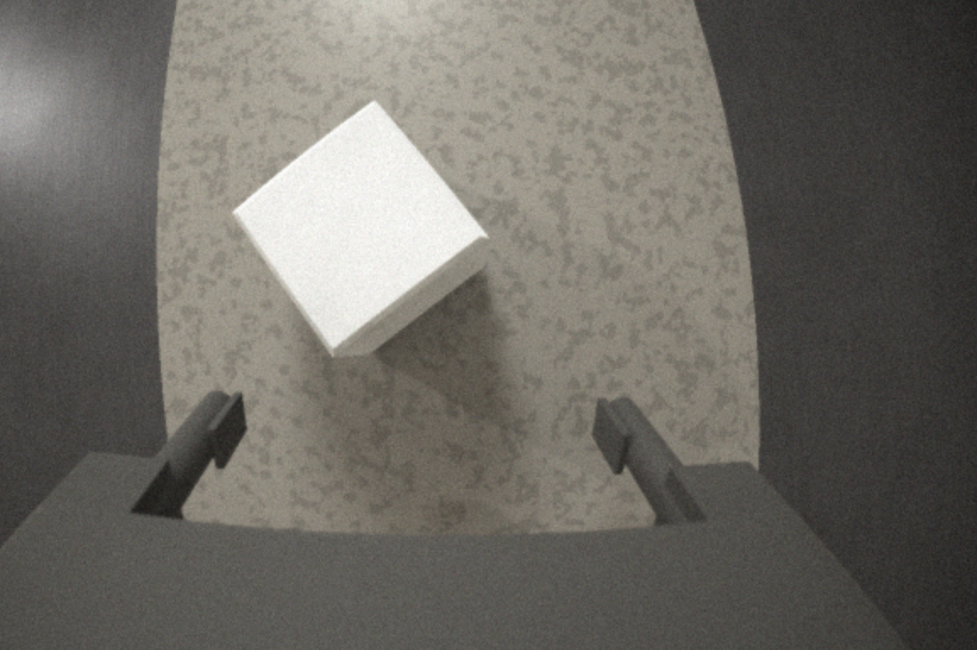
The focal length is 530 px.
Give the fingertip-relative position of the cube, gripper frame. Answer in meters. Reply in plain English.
0.012 metres left, 0.047 metres up and 0.002 metres back to reach the cube.
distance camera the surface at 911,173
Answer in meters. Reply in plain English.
The depth is 0.146 metres.
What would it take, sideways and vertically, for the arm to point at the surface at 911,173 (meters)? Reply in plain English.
Move the gripper 0.201 metres right and 0.081 metres up.
